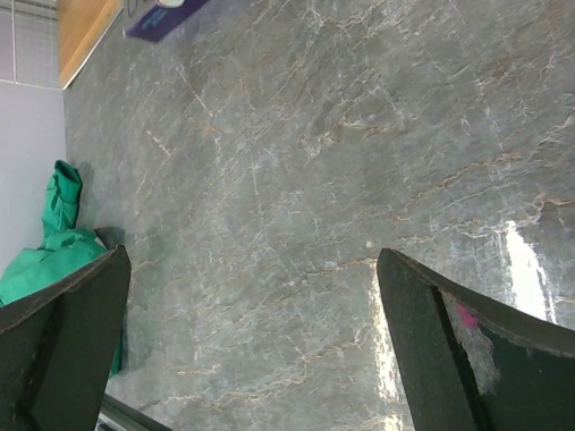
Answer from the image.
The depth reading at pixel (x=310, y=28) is 30.4 cm.
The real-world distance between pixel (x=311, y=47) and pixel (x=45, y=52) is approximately 72.4 cm.
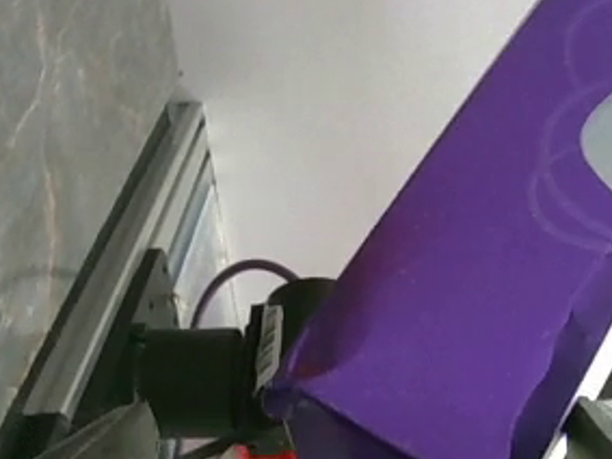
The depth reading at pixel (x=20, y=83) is 37.8 cm.
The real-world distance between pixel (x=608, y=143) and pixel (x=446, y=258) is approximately 3.5 cm.
